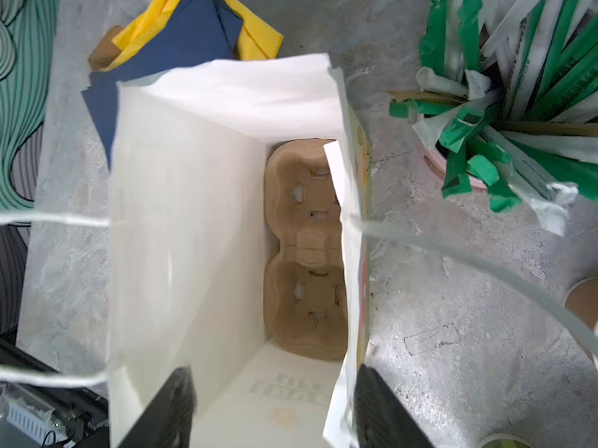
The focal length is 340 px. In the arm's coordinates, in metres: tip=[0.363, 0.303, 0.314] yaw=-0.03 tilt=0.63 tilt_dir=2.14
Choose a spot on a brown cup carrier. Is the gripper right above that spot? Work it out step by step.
Brown cup carrier: at (306, 313)
Where the gripper would land: (372, 253)
Gap right in the picture ≈ -0.068 m
Gap up in the picture ≈ -0.060 m
Picture right, in the arm's axes = (cos(yaw), sin(yaw)) = (cos(-0.03), sin(-0.03)) = (1.000, -0.030)
Picture up, in the arm's axes = (-sin(yaw), cos(yaw)) = (0.030, 1.000)
Move = gap right * picture right + gap up * picture up = -0.068 * (1.000, -0.030) + (-0.060) * (0.030, 1.000) = (-0.070, -0.058) m
Goal = tip + move = (0.363, 0.303) + (-0.070, -0.058) = (0.293, 0.245) m
Length of the move = sqrt((-0.070)^2 + (-0.058)^2) = 0.091 m
Lined up (within 0.02 m)? 0.091 >= 0.02, so no
